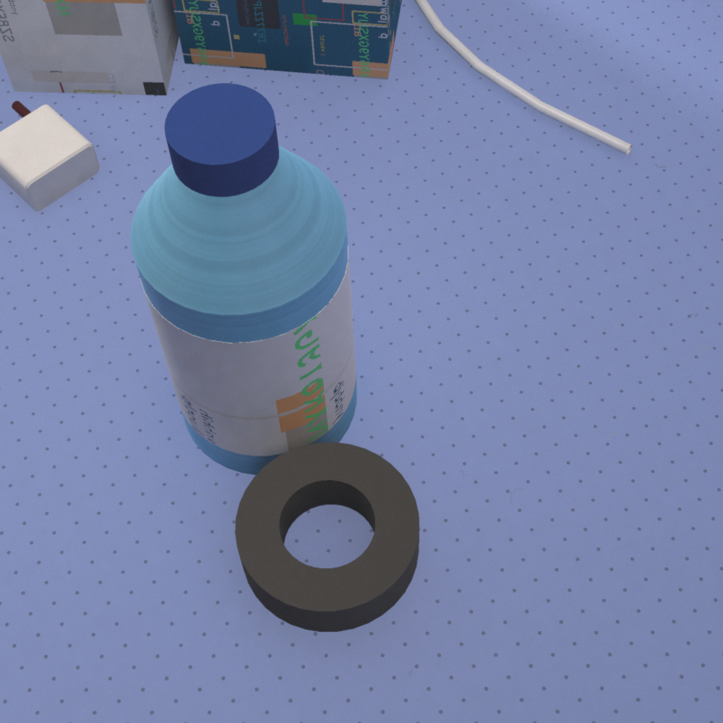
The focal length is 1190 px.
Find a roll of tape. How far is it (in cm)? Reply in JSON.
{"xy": [309, 489], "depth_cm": 40.8}
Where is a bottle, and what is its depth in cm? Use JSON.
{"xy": [247, 283], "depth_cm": 33.9}
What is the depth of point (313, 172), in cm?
35.9
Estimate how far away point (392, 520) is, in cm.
39.6
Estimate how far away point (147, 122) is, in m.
0.52
